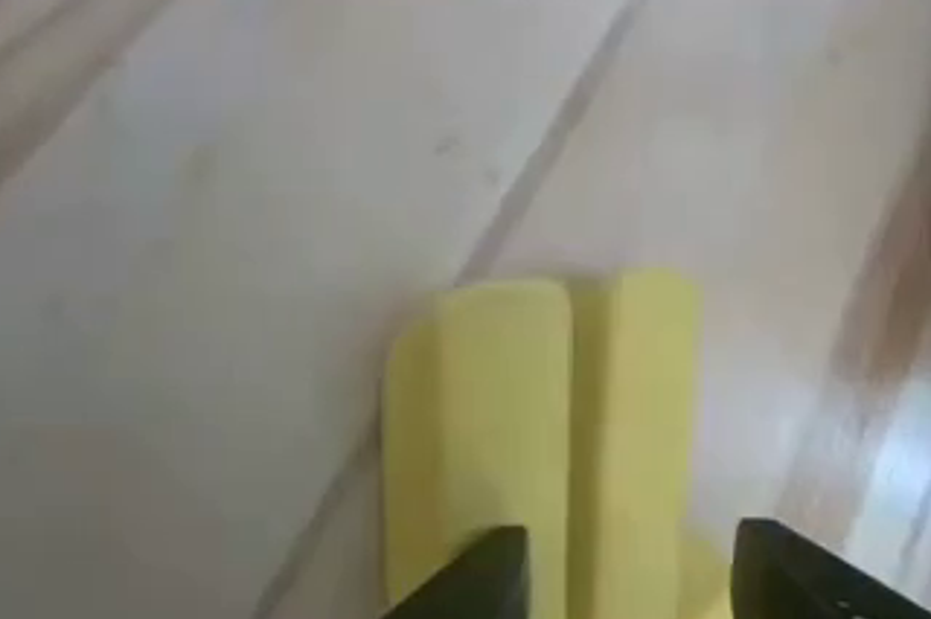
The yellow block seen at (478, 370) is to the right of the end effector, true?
no

